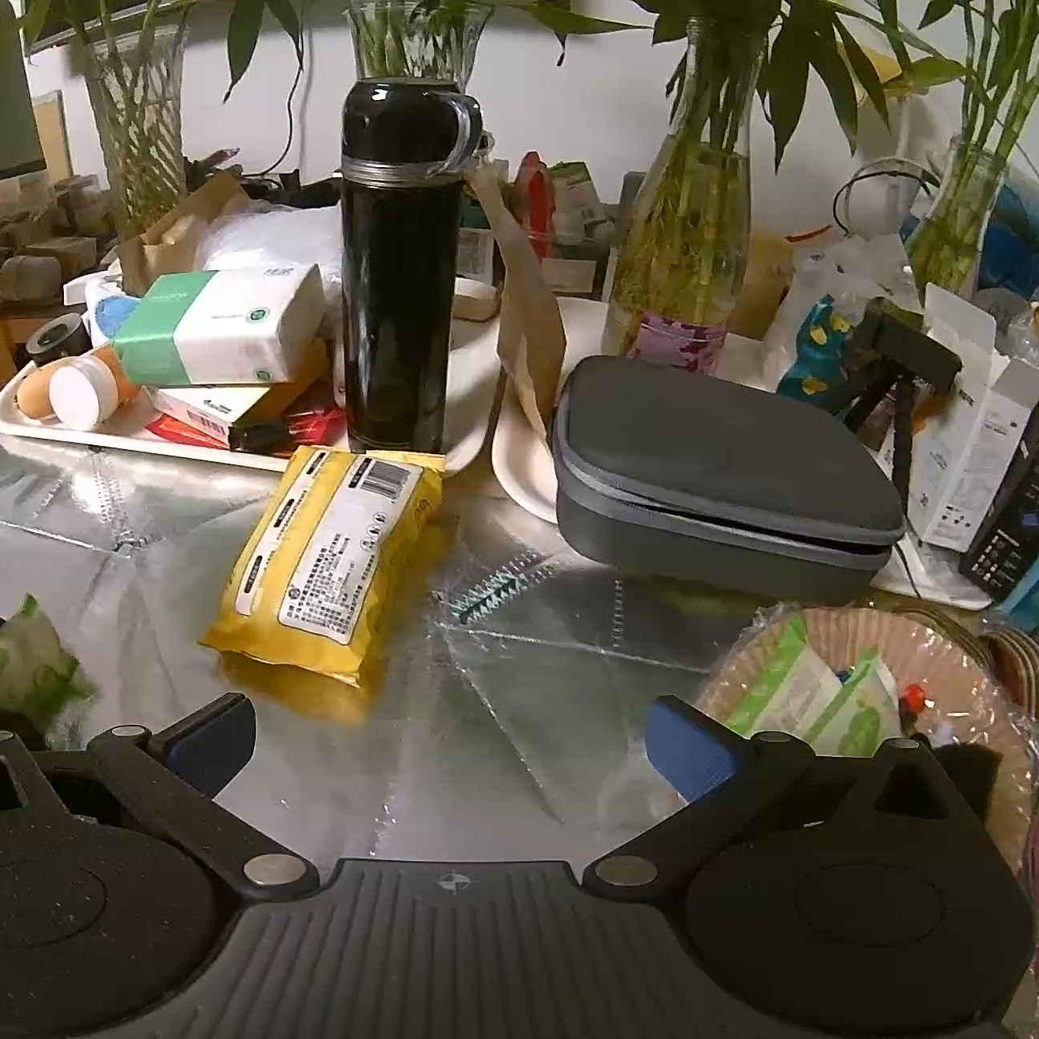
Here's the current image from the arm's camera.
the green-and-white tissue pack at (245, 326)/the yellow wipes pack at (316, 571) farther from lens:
The green-and-white tissue pack
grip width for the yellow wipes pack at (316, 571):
7.7 cm
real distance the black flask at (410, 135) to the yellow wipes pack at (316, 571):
21.1 cm
